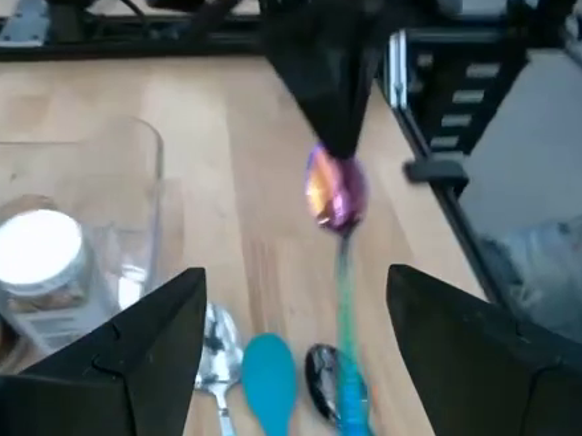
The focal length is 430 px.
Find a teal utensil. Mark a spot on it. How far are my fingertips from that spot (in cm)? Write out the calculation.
Where the fingertips would meet: pixel (294, 280), depth ≈ 11.0 cm
Teal utensil: pixel (269, 377), depth ≈ 27.7 cm
Ahead = object depth − fingertip depth = 27.7 − 11.0 = 16.7 cm
Right of the fingertips ≈ 0.0 cm
Down from the fingertips ≈ 9.2 cm
Total distance = √(ahead² + right² + down²) = √(16.7² + 0.0² + 9.2²) = 19.1 cm
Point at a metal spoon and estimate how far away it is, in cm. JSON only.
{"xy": [219, 370], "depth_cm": 27.7}
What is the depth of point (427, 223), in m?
0.378
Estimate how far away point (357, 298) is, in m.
0.326
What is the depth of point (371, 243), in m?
0.361
